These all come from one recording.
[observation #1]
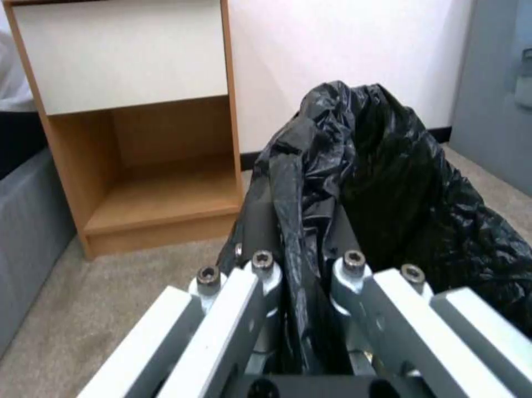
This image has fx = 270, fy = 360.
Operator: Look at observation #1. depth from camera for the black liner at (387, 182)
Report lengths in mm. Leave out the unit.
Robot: 217
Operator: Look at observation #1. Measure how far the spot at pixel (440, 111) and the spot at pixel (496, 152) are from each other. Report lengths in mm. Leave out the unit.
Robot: 236
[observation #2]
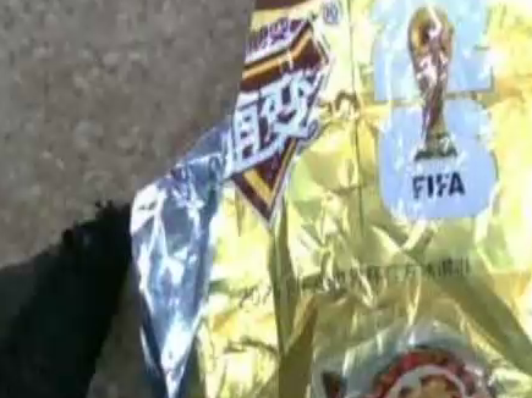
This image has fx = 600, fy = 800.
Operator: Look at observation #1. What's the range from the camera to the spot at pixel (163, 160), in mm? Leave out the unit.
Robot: 909
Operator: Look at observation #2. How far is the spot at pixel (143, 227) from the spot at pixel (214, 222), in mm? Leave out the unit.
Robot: 14
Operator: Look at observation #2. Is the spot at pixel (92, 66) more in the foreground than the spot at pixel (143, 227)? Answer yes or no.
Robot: no
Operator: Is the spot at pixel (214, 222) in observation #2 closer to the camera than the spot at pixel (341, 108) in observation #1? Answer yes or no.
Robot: yes
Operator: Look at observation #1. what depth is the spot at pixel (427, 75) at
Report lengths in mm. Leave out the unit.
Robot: 965
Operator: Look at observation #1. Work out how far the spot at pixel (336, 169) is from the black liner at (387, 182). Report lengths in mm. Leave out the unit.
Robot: 102
